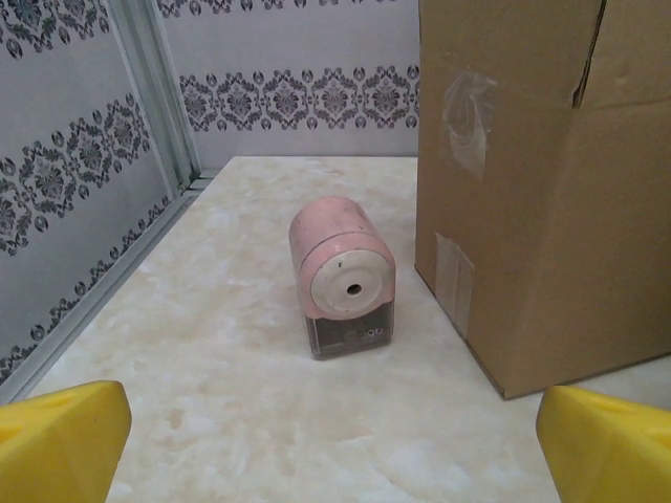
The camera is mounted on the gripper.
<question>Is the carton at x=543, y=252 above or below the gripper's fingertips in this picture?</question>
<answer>above</answer>
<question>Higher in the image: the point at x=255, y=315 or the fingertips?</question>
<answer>the point at x=255, y=315</answer>
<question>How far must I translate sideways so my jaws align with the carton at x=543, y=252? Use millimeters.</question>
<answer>91 right</answer>
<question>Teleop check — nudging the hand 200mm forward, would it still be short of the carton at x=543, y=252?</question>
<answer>no</answer>
